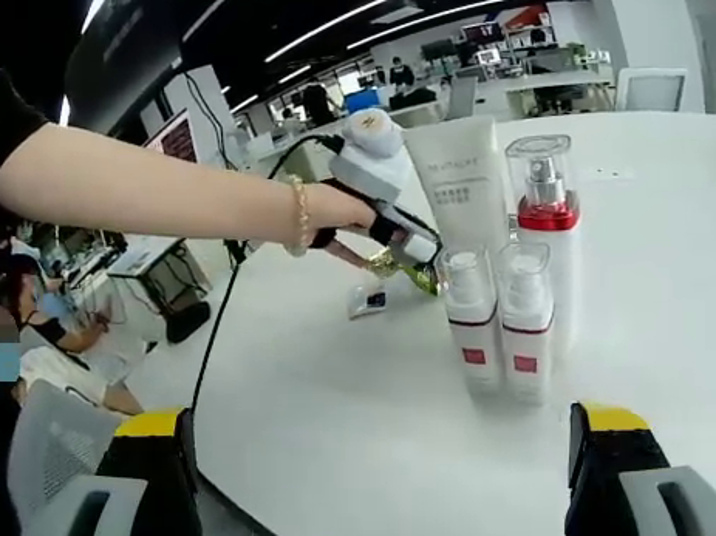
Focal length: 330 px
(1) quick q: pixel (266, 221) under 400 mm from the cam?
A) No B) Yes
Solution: B
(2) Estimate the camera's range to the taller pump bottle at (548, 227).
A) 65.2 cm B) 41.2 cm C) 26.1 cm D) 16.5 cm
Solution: D
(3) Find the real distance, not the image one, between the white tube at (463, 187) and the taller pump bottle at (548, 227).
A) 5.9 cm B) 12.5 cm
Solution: A
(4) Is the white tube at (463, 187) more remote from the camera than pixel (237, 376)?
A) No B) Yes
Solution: A
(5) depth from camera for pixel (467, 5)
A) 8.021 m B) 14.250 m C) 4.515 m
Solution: C
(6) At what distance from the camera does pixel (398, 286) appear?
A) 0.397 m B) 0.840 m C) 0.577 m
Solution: A
